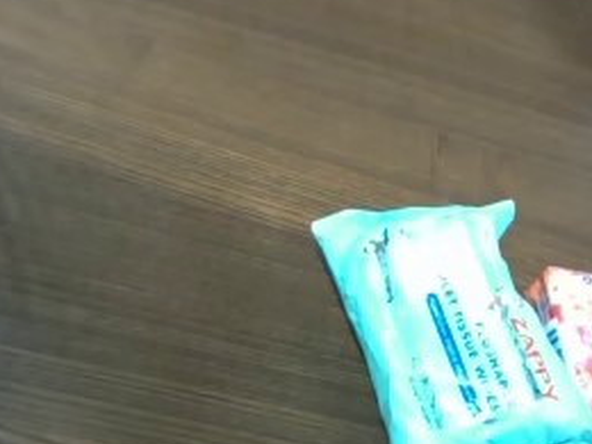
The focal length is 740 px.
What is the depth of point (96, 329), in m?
0.280
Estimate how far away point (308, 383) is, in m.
0.290
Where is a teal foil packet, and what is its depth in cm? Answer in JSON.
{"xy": [481, 406], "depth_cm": 26.0}
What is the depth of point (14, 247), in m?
0.293
